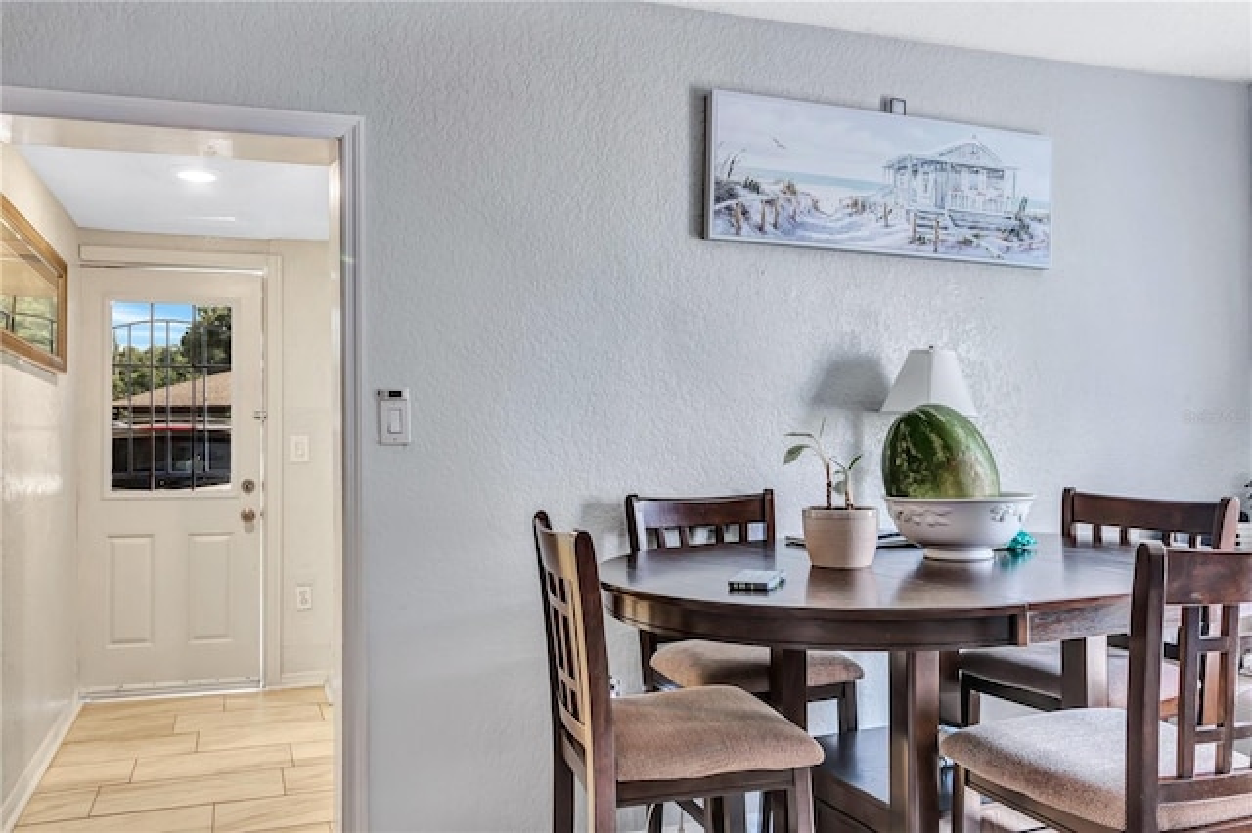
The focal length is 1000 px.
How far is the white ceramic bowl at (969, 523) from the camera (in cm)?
209.4
